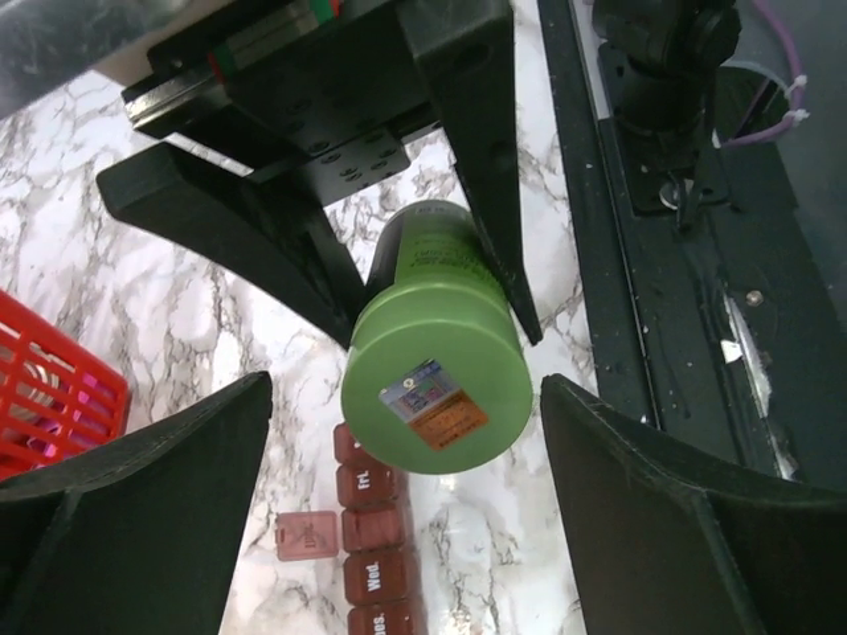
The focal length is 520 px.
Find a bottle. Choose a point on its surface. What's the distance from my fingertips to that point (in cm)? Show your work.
Where the fingertips would meet: at (404, 389), depth ≈ 14.9 cm
Bottle: at (437, 386), depth ≈ 13.0 cm
Ahead = object depth - fingertip depth = 13.0 - 14.9 = -1.9 cm
Right of the fingertips ≈ 0.9 cm
Down from the fingertips ≈ -0.3 cm
Straight-line distance = √(ahead² + right² + down²) = √((-1.9)² + 0.9² + (-0.3)²) = 2.1 cm
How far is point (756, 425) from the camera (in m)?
0.32
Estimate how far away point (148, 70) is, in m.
0.11
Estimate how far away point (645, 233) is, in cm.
39.9
